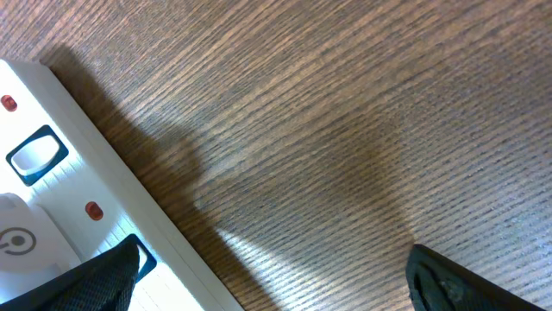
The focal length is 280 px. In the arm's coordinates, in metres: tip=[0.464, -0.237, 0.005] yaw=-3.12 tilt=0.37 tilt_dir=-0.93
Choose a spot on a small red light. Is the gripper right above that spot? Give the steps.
Small red light: pixel (95, 212)
Where the gripper would land: (281, 238)
Error right in the image ≈ -0.065 m
Error up in the image ≈ 0.013 m
Image right, in the arm's axes = (cos(yaw), sin(yaw)) = (cos(-3.12), sin(-3.12)) = (-1.000, -0.022)
Image up, in the arm's axes = (-sin(yaw), cos(yaw)) = (0.022, -1.000)
Move = error right * image right + error up * image up = -0.065 * (-1.000, -0.022) + 0.013 * (0.022, -1.000) = (0.065, -0.012) m
Goal = tip + move = (0.464, -0.237) + (0.065, -0.012) = (0.529, -0.249) m
Distance to move = sqrt(0.065^2 + (-0.012)^2) = 0.066 m
Lined up (within 0.02 m)? 0.066 >= 0.02, so no
